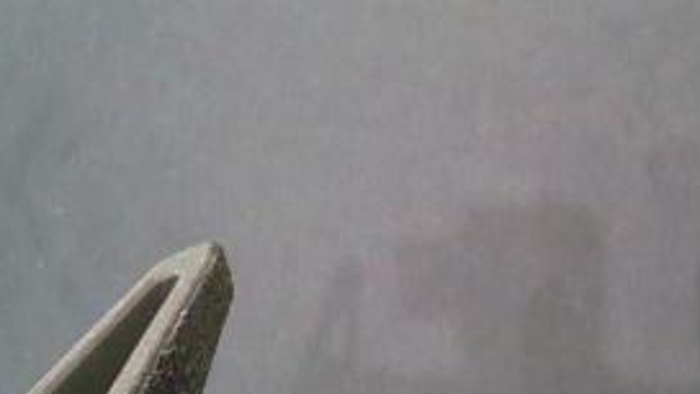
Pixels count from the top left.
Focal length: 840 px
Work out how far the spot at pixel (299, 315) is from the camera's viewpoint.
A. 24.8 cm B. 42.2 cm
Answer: A.
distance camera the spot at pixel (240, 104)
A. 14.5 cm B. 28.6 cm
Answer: B.
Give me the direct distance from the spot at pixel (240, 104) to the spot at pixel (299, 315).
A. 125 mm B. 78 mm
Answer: B.
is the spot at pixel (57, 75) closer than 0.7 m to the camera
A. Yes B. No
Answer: A.
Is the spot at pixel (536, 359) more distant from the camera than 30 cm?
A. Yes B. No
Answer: B.
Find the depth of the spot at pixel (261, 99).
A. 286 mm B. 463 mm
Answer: A.
